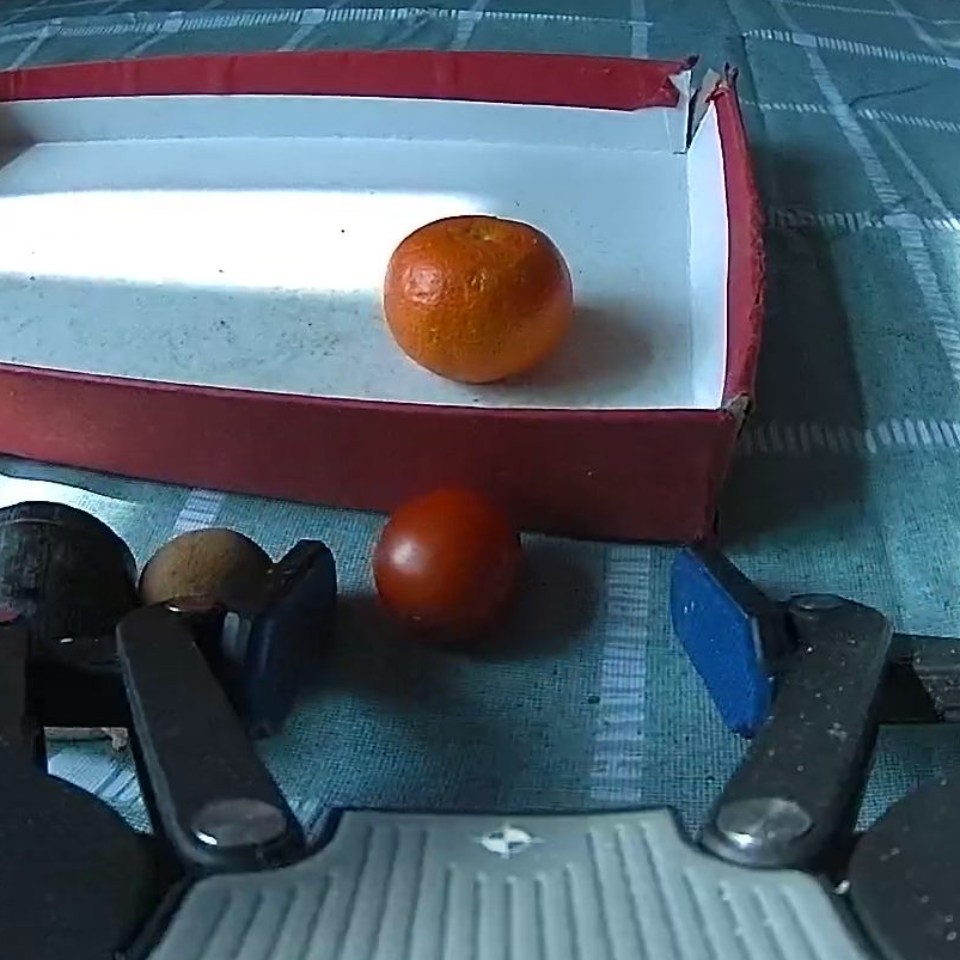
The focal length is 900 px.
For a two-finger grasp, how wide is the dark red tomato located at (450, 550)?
2.6 cm
